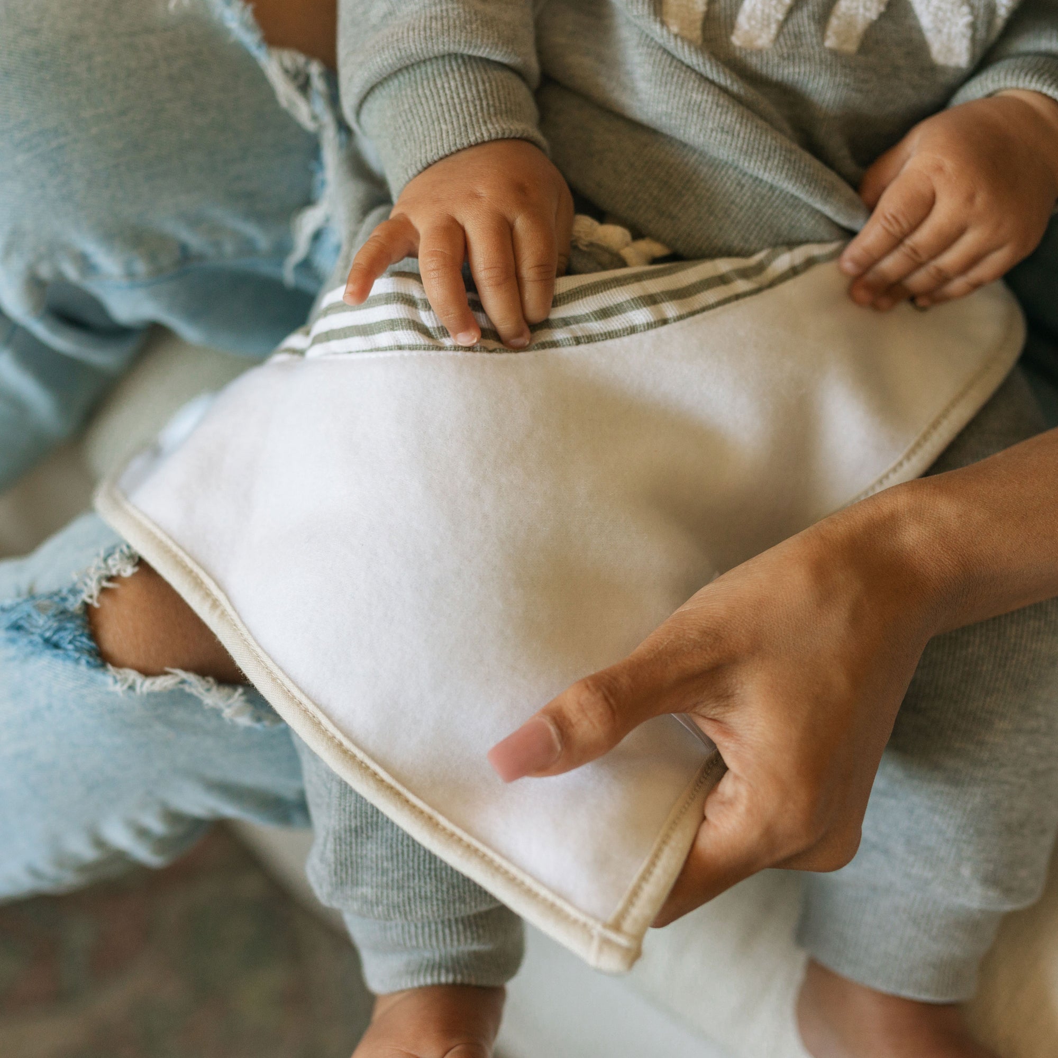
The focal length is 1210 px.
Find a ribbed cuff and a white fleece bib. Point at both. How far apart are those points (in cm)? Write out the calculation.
Ribbed cuff: at (895, 938), depth ~ 38.2 cm
White fleece bib: at (535, 530), depth ~ 32.5 cm
Offset in the image plane ~ 17.3 cm
Depth offset = 38.2 - 32.5 = 5.7 cm
Distance = sqrt(offset in the image plane**2 + depth offset**2) = sqrt(17.3**2 + 5.7**2) = 18.2 cm
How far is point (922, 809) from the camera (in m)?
0.369
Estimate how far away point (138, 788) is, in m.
0.404
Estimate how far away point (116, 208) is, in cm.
41.1
